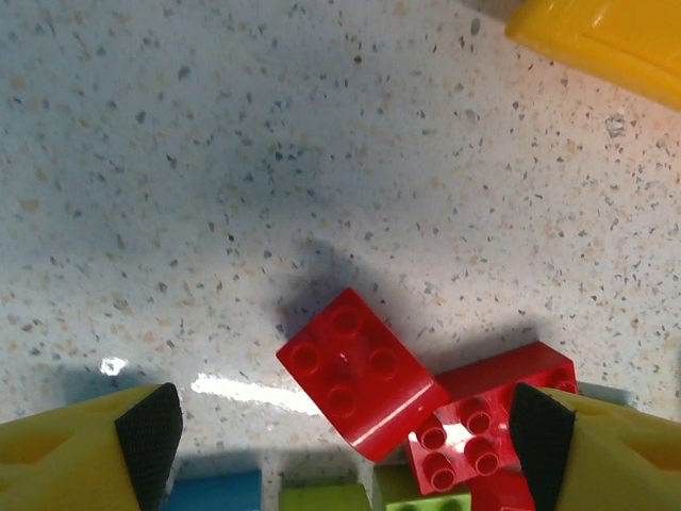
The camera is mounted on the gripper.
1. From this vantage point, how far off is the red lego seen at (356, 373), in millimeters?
123 millimeters
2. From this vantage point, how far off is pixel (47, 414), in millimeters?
74 millimeters
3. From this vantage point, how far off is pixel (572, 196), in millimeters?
152 millimeters
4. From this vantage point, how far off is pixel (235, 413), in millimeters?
147 millimeters
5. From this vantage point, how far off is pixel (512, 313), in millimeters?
157 millimeters
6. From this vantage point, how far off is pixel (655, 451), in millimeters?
69 millimeters
